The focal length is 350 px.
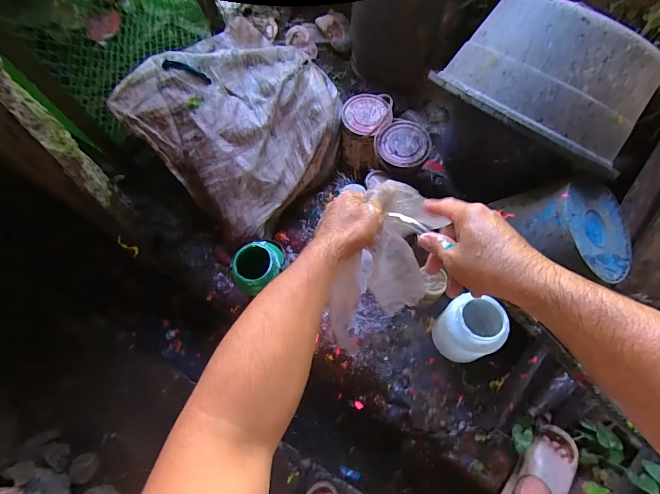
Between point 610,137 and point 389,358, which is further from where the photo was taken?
point 389,358

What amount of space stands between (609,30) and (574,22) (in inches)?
2.61

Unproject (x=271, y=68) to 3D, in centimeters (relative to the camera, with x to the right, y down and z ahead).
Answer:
(-20.4, -62.3, 124.3)

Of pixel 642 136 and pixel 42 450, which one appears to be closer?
pixel 642 136

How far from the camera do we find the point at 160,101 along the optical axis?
112.2cm

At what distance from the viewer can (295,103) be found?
1185 mm

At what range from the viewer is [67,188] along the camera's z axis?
898 millimetres

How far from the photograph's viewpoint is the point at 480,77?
0.848m

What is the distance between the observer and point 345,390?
1.225 meters

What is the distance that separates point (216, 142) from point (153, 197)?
1.062 feet

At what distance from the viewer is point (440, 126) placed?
140.3 cm

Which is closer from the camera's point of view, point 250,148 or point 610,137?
point 610,137

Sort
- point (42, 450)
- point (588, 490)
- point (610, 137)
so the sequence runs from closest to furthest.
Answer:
point (610, 137)
point (588, 490)
point (42, 450)

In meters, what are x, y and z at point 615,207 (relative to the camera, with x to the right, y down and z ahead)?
(0.739, -0.103, 0.915)

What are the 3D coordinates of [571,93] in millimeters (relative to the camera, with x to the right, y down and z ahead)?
(516, -328, 758)

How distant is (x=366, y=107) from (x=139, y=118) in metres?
0.739

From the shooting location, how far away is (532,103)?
2.579 feet

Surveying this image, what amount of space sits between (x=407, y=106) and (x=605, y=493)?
54.39 inches

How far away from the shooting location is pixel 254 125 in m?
1.132

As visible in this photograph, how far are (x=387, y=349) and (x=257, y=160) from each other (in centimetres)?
73.9

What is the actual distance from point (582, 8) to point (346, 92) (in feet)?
2.981

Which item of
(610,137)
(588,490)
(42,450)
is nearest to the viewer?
(610,137)

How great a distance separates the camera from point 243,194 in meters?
1.155
